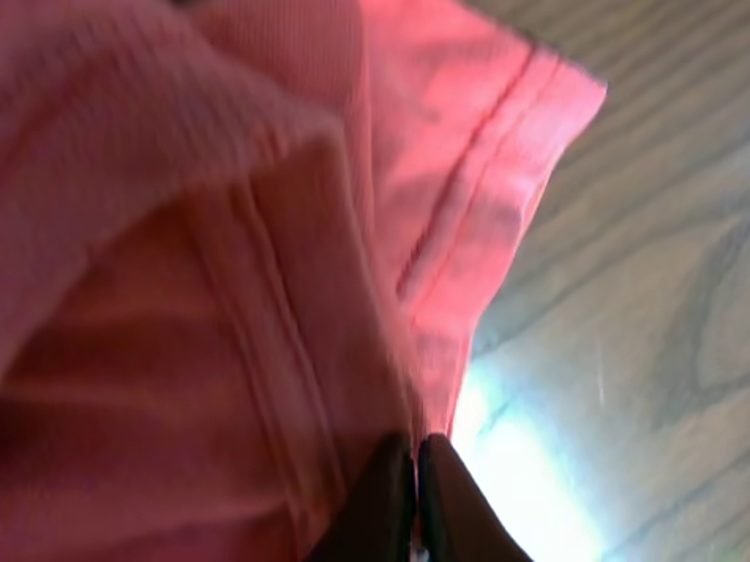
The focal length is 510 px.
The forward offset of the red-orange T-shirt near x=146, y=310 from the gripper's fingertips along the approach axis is 0.9 centimeters.
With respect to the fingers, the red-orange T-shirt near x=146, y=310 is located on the left.
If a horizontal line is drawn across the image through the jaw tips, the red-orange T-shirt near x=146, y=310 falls above it.
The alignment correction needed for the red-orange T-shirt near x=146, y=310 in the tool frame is 4.8 centimeters left and 2.7 centimeters up.
